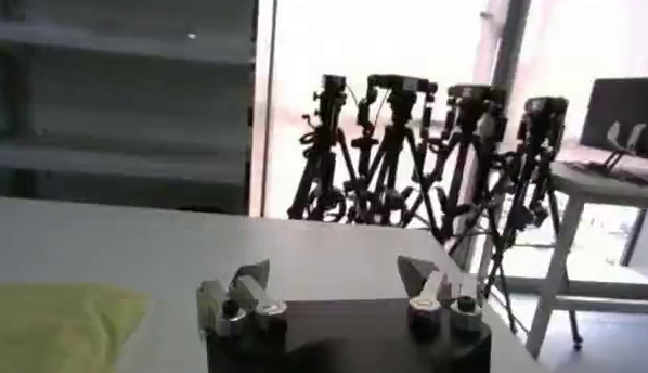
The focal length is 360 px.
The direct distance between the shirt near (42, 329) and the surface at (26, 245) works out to 0.2 m.
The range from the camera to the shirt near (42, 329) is 0.3 m.
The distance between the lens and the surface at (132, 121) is 1.4 m.
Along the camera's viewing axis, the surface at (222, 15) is 1.4 m out.
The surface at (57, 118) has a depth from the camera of 1.4 m.
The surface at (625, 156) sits 1.6 m from the camera.
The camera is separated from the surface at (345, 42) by 1.6 m.
